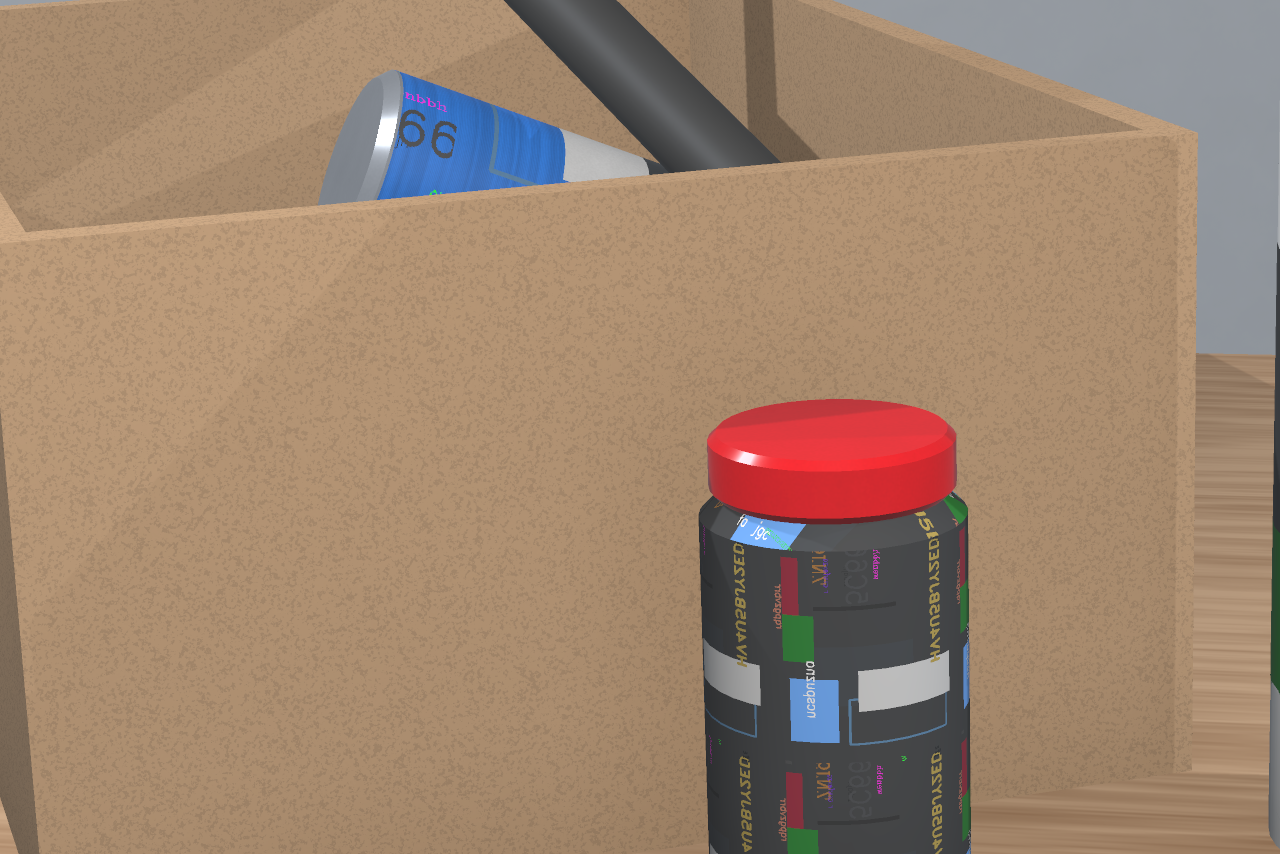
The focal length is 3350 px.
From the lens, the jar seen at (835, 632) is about 0.758 m away.
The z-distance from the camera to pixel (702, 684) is 0.835 m.
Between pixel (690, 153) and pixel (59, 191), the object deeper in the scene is pixel (59, 191).
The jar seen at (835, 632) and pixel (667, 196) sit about 0.117 m from each other.
